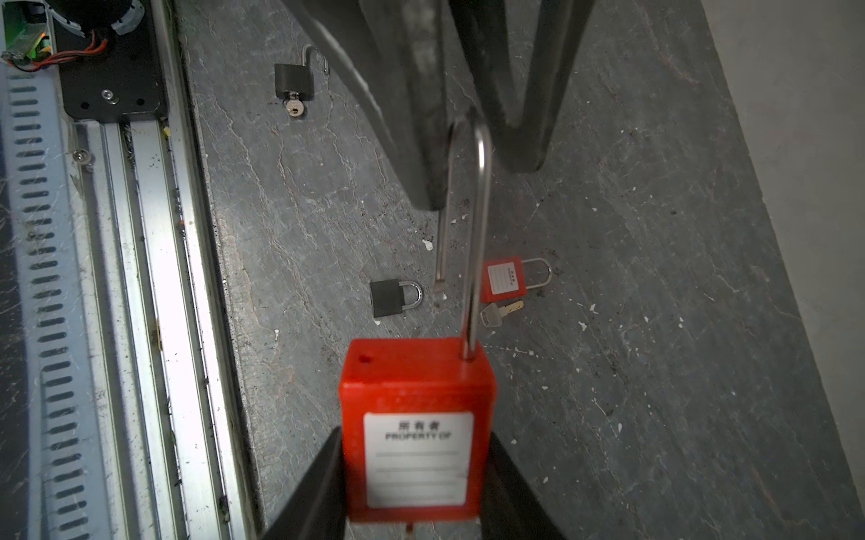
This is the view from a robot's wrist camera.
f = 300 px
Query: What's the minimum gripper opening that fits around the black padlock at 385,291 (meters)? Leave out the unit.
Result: 0.031
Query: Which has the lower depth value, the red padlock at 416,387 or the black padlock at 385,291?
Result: red padlock
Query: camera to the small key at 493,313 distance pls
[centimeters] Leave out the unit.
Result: 32.1
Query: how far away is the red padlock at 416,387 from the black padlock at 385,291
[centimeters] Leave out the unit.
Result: 21.8
